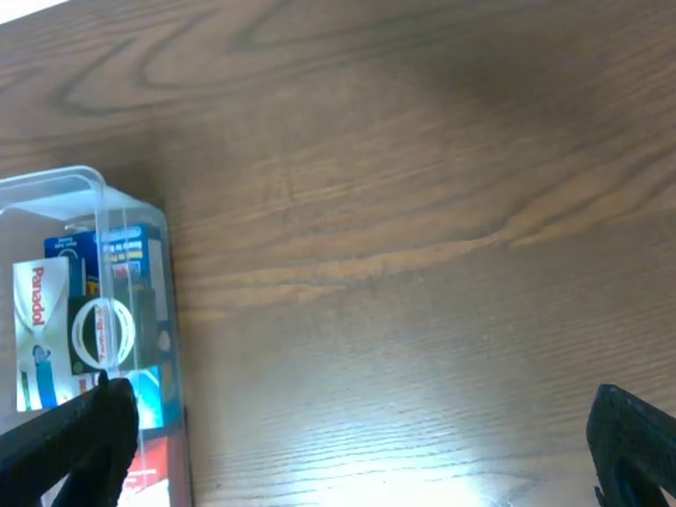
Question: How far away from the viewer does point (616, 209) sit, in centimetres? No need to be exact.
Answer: 35

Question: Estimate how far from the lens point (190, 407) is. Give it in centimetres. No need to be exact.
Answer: 41

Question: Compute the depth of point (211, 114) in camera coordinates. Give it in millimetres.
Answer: 430

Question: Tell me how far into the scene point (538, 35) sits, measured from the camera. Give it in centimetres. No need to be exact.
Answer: 37

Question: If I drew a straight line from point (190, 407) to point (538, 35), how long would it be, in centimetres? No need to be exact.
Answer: 44

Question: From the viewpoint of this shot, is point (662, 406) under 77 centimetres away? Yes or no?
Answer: yes

